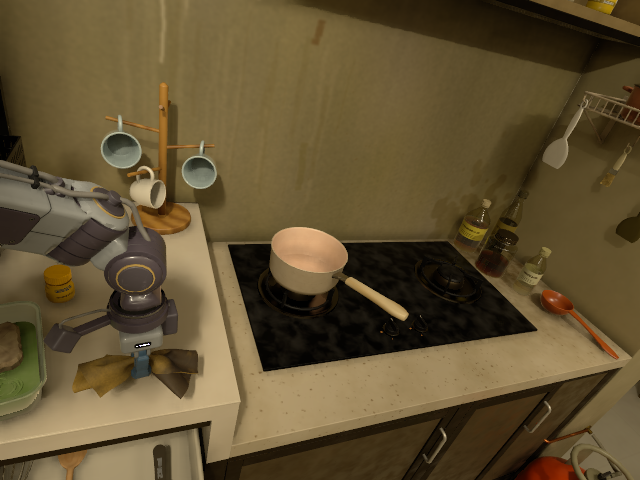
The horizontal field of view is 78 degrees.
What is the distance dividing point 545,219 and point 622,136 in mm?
344

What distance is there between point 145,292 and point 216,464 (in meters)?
0.443

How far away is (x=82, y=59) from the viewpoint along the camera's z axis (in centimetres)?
81.5

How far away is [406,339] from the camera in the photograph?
1.002 meters

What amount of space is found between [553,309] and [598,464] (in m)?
0.986

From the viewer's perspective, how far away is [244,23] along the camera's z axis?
87.8 cm

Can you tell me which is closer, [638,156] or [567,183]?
[638,156]

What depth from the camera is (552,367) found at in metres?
1.051

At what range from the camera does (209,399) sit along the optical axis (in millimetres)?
612

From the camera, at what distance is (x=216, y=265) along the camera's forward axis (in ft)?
3.574

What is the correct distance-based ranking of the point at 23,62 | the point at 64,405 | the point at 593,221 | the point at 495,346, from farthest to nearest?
the point at 593,221 → the point at 495,346 → the point at 23,62 → the point at 64,405

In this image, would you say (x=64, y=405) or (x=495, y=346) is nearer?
(x=64, y=405)

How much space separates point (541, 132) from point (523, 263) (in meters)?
0.478

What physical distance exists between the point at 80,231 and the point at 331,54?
796mm

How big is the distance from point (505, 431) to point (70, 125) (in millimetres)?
1421

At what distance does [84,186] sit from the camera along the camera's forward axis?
388 millimetres

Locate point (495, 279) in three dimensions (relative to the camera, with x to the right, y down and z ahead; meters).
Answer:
(0.604, 0.136, 1.364)

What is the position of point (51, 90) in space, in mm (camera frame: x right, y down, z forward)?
(-560, -312, 827)

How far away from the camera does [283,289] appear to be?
1039 millimetres

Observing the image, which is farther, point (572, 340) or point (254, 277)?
point (572, 340)

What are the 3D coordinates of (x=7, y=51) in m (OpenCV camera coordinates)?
(-0.605, -0.365, 0.767)

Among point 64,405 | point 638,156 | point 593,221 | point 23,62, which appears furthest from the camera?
point 593,221

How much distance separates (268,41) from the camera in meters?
0.916
